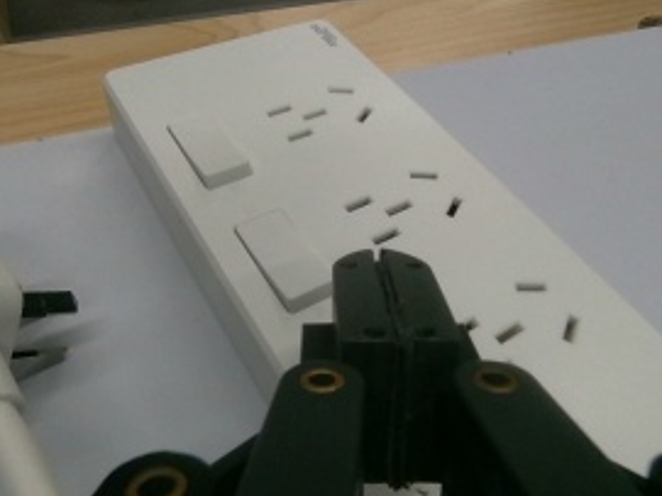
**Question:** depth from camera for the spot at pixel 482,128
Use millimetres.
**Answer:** 211 millimetres

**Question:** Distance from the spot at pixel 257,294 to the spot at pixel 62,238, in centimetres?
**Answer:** 7.4 centimetres

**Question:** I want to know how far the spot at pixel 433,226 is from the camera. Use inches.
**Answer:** 5.6 inches

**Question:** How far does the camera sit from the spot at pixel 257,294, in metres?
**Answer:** 0.124 metres

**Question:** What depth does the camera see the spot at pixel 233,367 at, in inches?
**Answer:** 5.4 inches

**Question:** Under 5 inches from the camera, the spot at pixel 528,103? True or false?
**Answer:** False

